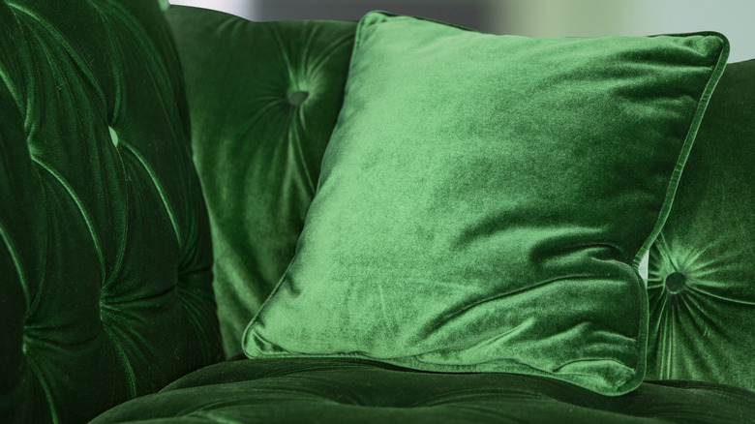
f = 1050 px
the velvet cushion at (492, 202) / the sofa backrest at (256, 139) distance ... 0.39 m
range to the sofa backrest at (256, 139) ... 1.34 m
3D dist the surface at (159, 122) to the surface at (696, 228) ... 0.63 m
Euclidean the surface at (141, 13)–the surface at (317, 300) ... 0.43 m
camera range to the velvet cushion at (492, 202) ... 1.07 m
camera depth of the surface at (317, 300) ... 1.09 m
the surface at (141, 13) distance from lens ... 1.27 m
